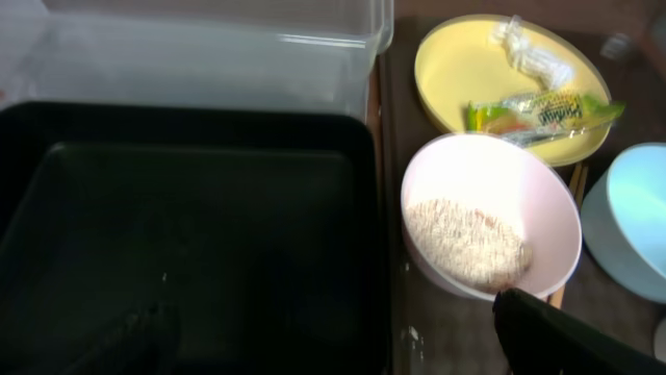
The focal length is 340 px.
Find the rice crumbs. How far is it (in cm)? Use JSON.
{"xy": [464, 242], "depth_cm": 24.1}
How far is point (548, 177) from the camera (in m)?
0.24
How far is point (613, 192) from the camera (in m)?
0.29
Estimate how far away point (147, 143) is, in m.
0.28
